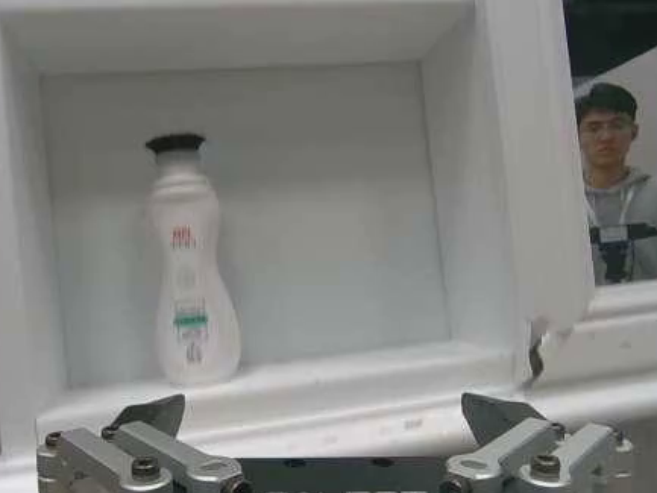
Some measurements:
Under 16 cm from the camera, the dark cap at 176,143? no
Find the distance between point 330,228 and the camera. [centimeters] Depth: 42.8 cm.
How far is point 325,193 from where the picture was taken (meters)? It's about 0.430 m away.
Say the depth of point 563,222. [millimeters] Approximately 341 mm.
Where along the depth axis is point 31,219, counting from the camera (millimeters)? Roughly 324 mm from the viewpoint.
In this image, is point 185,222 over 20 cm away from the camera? yes
